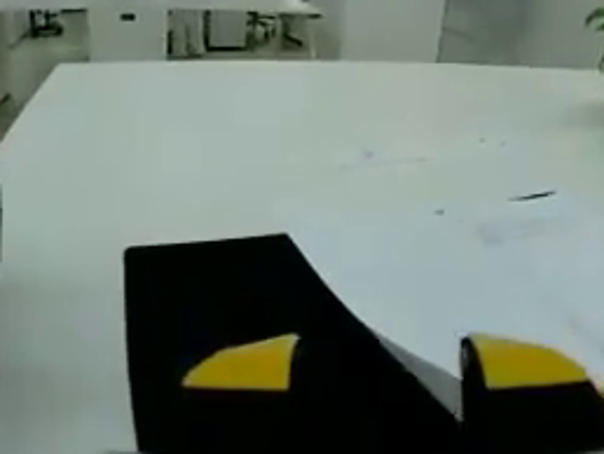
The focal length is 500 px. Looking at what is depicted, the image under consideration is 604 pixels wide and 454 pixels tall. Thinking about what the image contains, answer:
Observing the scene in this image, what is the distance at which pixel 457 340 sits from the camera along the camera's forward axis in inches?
12.77

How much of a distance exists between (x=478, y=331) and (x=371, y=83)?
29.37 inches

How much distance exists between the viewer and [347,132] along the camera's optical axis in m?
0.70

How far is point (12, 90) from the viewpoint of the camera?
2.99 m

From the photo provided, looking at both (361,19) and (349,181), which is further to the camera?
(361,19)

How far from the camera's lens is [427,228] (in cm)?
45.2

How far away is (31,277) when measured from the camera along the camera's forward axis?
1.178ft

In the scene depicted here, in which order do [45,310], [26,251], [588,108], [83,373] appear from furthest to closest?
1. [588,108]
2. [26,251]
3. [45,310]
4. [83,373]

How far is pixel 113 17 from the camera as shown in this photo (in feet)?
6.73

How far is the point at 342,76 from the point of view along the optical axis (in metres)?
1.02

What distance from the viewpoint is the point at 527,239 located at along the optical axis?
430mm

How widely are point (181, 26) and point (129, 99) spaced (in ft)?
13.56

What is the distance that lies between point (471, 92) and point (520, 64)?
2.55 meters

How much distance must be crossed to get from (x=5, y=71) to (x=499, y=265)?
3.43 m

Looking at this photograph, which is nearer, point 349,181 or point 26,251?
point 26,251

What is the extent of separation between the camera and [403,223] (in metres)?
0.46

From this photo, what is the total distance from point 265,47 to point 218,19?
57.5 cm

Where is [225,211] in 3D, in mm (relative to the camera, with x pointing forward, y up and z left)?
(481, 13, 75)

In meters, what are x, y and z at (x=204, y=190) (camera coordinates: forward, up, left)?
(0.515, 0.036, 0.103)

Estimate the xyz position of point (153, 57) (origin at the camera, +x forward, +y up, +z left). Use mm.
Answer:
(2181, 767, 730)

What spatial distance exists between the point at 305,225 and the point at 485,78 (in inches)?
34.96

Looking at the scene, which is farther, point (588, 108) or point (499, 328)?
point (588, 108)

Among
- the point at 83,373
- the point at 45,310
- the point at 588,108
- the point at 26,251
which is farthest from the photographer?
the point at 588,108
